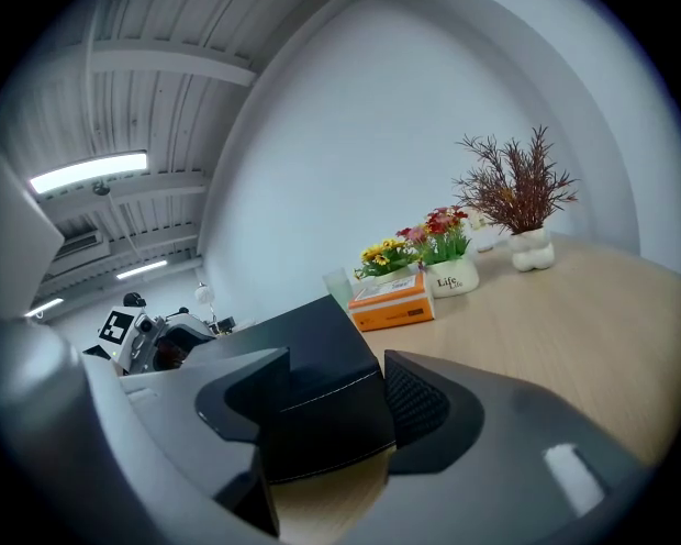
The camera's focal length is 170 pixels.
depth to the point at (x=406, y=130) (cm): 59
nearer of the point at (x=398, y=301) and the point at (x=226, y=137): point at (x=398, y=301)
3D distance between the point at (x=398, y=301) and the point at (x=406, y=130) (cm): 79
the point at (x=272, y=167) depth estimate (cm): 115
